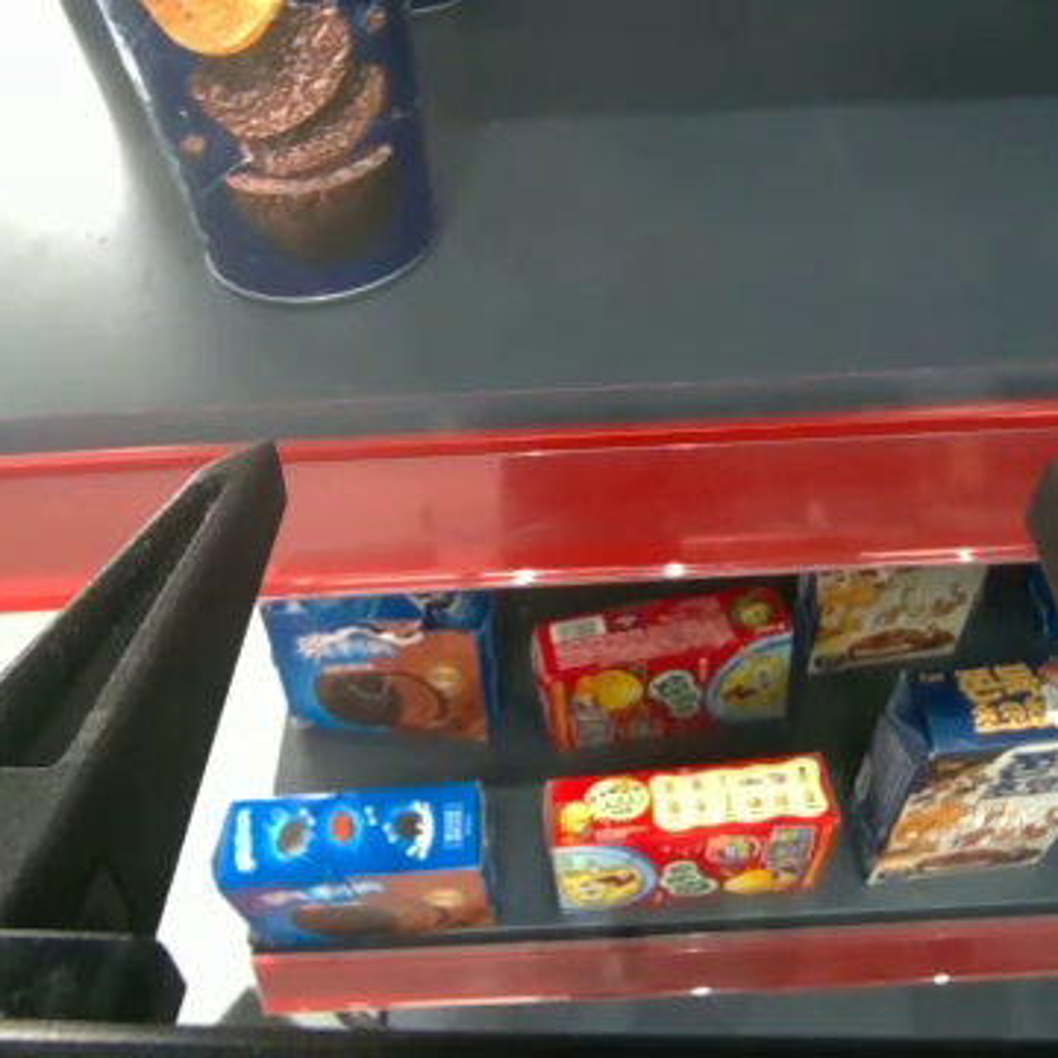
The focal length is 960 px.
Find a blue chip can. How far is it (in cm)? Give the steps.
Pixel: (292, 148)
Opposite edges: (176, 155), (421, 125)
Apparent size = √((421 - 176)² + (155 - 125)²) = 247 px
True size ≈ 5.9 cm
Depth = focal length · true size / apparent size = 960 · 5.9 / 247 = 22.9 cm
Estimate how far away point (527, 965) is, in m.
0.53
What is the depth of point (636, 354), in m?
0.23
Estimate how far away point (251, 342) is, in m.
0.24
